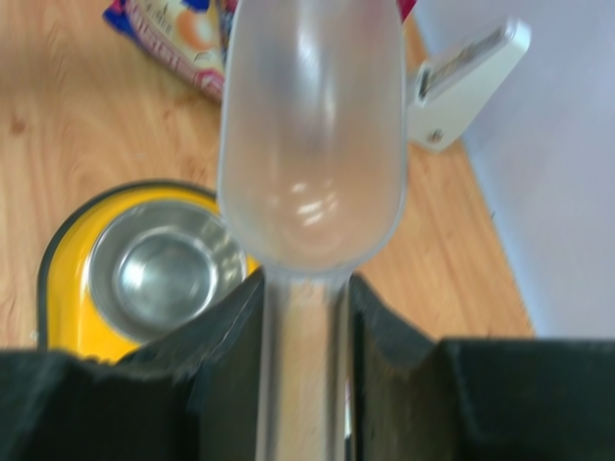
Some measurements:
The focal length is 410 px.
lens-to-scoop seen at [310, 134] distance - 13.2cm
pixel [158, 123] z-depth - 46.8cm
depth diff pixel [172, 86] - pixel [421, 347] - 41.0cm
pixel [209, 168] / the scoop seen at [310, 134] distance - 36.5cm
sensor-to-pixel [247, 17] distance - 13.3cm
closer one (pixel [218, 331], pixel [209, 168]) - pixel [218, 331]
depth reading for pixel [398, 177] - 13.5cm
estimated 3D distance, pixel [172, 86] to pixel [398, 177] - 42.7cm
